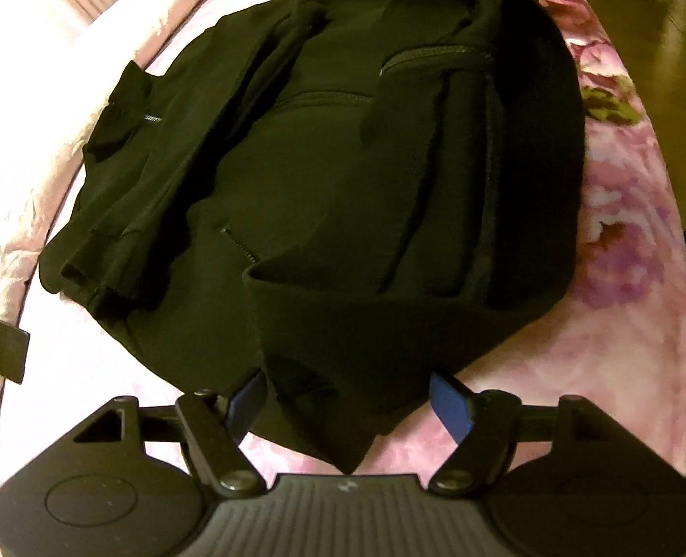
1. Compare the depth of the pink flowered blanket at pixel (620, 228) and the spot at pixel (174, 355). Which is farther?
The spot at pixel (174, 355) is farther.
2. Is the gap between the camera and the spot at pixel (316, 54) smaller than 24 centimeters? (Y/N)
N
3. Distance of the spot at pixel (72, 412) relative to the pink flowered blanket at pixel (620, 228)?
Estimated: 51.6 centimeters.
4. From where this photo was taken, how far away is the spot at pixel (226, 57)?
Estimated at 35.8 centimeters.
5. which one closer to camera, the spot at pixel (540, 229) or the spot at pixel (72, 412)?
The spot at pixel (540, 229) sits closer.
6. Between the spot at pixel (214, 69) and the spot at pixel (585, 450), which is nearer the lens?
The spot at pixel (585, 450), I think.
